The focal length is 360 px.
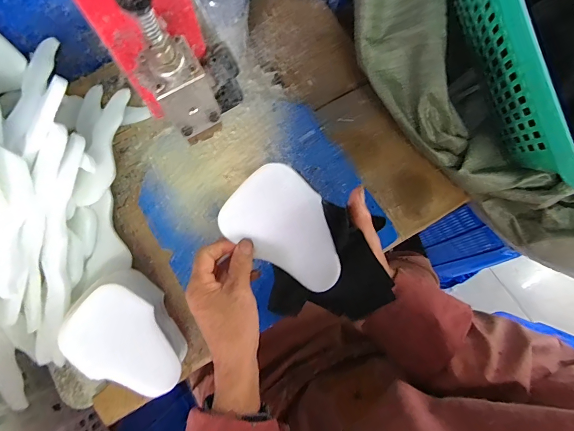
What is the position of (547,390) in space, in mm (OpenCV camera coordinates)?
(231, 155, 326)

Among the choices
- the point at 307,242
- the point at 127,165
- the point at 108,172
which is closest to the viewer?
the point at 307,242

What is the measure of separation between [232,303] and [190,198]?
0.754ft

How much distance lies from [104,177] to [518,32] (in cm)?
49.8

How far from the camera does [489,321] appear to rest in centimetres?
40.7

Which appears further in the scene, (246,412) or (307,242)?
(307,242)

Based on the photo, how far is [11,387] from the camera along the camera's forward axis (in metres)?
0.46

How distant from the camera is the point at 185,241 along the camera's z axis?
20.10 inches

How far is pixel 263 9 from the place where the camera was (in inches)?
23.62

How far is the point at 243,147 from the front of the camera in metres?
0.54

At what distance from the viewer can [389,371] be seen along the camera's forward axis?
0.44m

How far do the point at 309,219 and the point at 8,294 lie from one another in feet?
1.17

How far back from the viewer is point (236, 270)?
0.37 meters

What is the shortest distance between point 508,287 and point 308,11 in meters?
1.05

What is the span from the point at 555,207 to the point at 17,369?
2.499ft

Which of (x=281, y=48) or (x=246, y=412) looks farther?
(x=281, y=48)

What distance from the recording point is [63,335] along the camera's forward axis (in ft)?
1.33

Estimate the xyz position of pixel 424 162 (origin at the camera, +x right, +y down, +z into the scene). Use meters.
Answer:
(0.208, -0.080, 0.547)

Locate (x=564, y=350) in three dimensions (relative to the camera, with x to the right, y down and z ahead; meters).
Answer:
(0.305, 0.148, 0.404)

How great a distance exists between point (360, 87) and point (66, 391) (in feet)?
2.00

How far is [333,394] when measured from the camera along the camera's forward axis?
445 millimetres

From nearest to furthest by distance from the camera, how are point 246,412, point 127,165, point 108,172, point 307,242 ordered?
point 246,412, point 307,242, point 108,172, point 127,165

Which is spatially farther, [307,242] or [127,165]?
[127,165]
